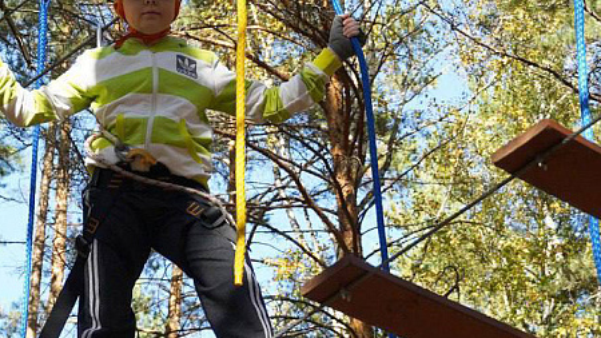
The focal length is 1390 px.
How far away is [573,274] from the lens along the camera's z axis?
60.7 ft

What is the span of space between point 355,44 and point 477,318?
907 mm

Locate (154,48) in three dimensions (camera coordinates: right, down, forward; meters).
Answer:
(-0.47, -0.39, 4.44)

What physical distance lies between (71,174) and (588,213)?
45.8ft

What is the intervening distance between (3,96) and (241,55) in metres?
1.00

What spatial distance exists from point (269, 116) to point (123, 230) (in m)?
0.58

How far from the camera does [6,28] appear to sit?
1676 cm

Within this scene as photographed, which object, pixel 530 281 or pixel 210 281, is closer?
pixel 210 281

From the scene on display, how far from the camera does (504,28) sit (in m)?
16.2

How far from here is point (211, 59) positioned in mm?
4500

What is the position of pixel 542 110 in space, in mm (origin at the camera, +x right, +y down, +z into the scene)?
(3110, -756, 18195)

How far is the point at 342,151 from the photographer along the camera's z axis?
367 inches

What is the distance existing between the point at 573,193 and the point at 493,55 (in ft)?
41.4

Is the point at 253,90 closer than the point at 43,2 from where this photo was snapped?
Yes

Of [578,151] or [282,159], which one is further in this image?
[282,159]

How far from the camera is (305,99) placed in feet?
13.9

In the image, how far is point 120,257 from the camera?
4.38 m

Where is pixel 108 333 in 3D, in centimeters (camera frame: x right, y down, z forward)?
(-60, 51, 430)

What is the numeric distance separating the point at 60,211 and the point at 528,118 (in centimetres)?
596

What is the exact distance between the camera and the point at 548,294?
17.1 m

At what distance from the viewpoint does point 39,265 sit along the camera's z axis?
15297 mm

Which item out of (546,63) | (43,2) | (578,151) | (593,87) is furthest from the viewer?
(546,63)

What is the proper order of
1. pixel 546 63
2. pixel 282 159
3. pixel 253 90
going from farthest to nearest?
1. pixel 546 63
2. pixel 282 159
3. pixel 253 90
